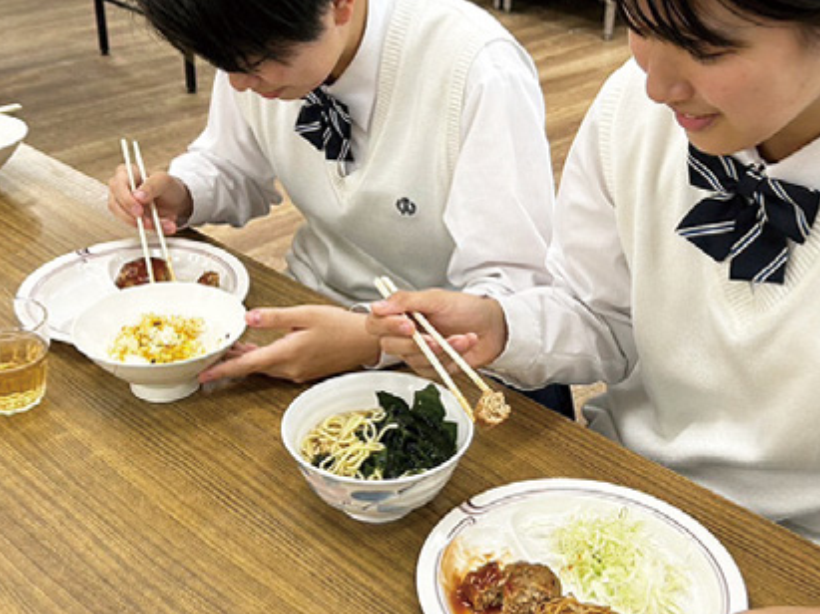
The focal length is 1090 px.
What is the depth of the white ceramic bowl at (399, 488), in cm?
105.5
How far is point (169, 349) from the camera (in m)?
1.291
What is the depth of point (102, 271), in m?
1.443
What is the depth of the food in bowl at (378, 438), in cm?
108.3
